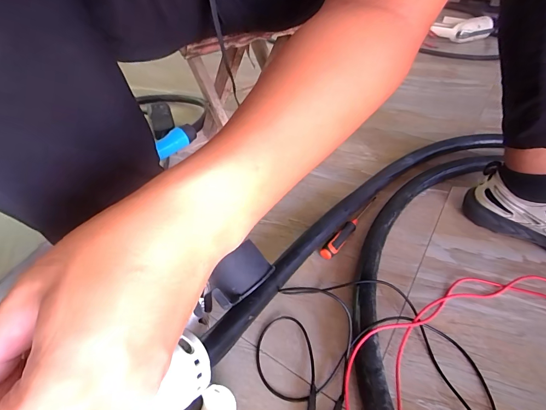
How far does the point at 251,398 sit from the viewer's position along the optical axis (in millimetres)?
348

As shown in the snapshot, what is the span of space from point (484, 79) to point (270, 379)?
117.4 centimetres

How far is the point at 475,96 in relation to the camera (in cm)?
94.6

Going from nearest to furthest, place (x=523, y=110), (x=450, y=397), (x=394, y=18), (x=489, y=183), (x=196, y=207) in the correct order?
(x=196, y=207)
(x=394, y=18)
(x=450, y=397)
(x=523, y=110)
(x=489, y=183)

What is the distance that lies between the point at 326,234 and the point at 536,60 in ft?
1.10

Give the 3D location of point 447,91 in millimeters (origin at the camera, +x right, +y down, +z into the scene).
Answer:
(588, -380, 1006)

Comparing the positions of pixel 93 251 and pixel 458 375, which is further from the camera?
pixel 458 375

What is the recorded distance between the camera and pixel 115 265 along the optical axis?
126 millimetres

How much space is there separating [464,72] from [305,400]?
1.23 m

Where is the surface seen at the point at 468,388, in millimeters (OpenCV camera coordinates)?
(225, 210, 343)

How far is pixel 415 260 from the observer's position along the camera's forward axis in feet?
1.57

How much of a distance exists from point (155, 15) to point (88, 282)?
26.2cm

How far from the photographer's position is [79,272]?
12.4 centimetres

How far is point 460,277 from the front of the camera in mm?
446

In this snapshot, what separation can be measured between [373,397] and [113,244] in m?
0.31

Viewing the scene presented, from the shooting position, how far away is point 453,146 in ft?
2.19

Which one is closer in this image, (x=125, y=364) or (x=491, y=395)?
(x=125, y=364)

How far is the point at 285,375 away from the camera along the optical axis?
0.36m

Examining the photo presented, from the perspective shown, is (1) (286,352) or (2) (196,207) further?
(1) (286,352)

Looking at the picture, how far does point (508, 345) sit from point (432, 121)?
676 mm

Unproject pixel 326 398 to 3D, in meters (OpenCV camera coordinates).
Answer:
(0.061, 0.217, 0.345)

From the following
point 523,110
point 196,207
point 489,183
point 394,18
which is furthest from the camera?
point 489,183

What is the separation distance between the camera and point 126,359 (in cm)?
11.9
